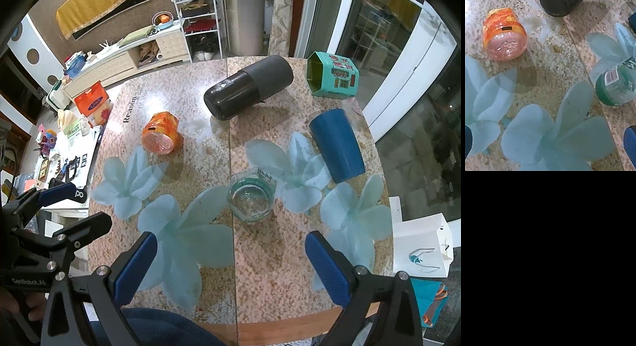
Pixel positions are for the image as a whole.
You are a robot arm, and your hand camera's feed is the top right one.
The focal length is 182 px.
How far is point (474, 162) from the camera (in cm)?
22.1
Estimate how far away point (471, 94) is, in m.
0.252
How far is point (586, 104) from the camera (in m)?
0.294
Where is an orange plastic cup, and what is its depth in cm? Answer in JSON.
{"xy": [503, 34], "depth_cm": 22.6}
